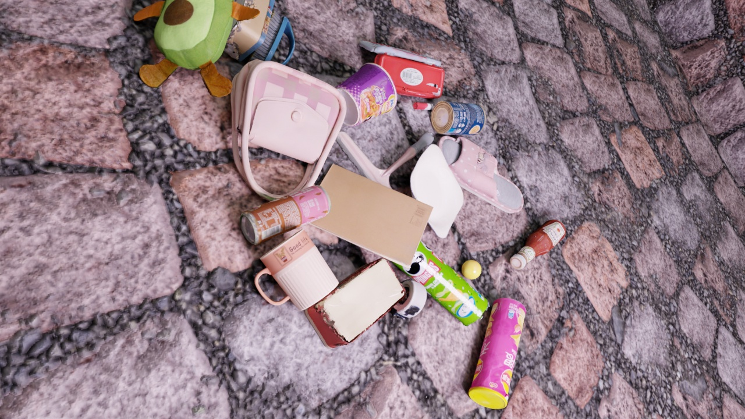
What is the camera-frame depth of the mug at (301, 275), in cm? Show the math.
Edges: (260, 294), (320, 253)
True size across the view ≈ 11.7 cm
Apparent size = √((320 - 260)² + (294 - 253)²) = 73 px
Focal length ≈ 530 px
Distance = focal length · true size / apparent size = 530 · 11.7 / 73 = 84.9 cm
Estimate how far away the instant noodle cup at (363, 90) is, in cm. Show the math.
Edges: (344, 119), (397, 97)
True size across the view ≈ 11.3 cm
Apparent size = √((397 - 344)² + (119 - 97)²) = 57 px
Distance = focal length · true size / apparent size = 530 · 11.3 / 57 = 105.1 cm
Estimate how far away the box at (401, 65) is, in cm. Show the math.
Edges: (358, 45), (441, 66)
True size across the view ≈ 19.6 cm
Apparent size = √((441 - 358)² + (66 - 45)²) = 86 px
Distance = focal length · true size / apparent size = 530 · 19.6 / 86 = 120.8 cm
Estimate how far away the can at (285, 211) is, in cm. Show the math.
Edges: (241, 232), (328, 197)
True size across the view ≈ 15.5 cm
Apparent size = √((328 - 241)² + (232 - 197)²) = 94 px
Distance = focal length · true size / apparent size = 530 · 15.5 / 94 = 87.4 cm
